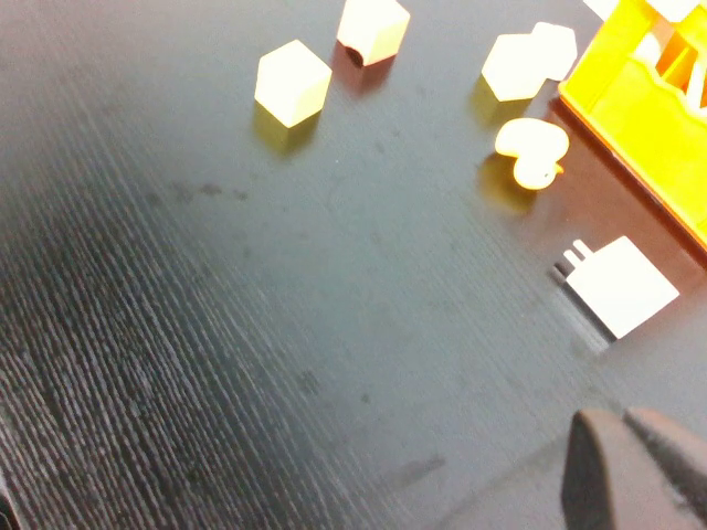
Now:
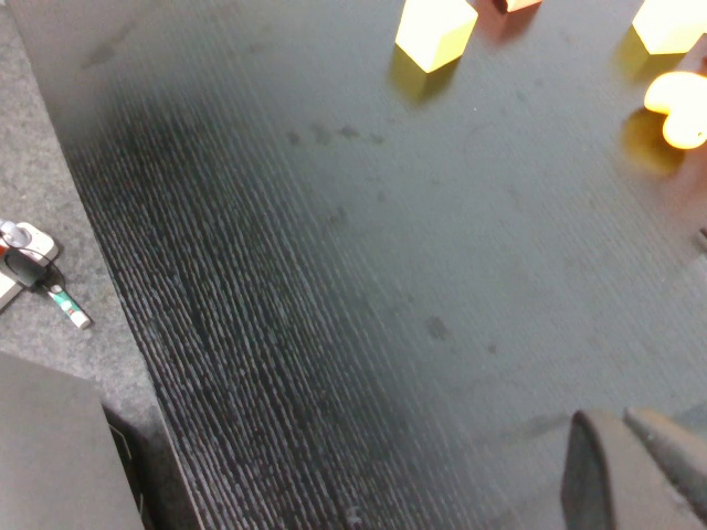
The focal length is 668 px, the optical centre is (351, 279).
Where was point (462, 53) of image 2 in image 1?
[321, 108]
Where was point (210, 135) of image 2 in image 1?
[61, 200]
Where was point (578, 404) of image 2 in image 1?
[450, 446]
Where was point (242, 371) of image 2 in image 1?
[102, 450]
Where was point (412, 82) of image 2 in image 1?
[274, 137]
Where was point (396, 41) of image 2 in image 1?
[255, 97]
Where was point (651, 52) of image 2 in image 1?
[500, 99]
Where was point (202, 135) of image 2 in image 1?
[53, 200]
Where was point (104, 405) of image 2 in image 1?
out of view
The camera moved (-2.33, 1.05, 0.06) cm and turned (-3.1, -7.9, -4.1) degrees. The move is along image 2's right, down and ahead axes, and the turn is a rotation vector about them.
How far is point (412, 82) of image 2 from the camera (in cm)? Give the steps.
In image 1: (274, 137)
Lens distortion: small
With the camera's turn undone = (274, 137) rotated by (3.1, 7.9, 4.1) degrees = (378, 98)
Shift in x = 378 - 412 = -34 px
Pixels from centre = 378 - 351 = 27 px
Depth = (focal length * move right - pixels from centre * move ahead) / shift = (668 * (-2.33) - 27 * 0.06) / (-34) = (-1556.44 - 1.62) / (-34) = -1558.06 / (-34) = 45.8 cm
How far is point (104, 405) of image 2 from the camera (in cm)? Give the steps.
In image 1: out of view, so can't triangulate
Depth ≈ 112.1 cm
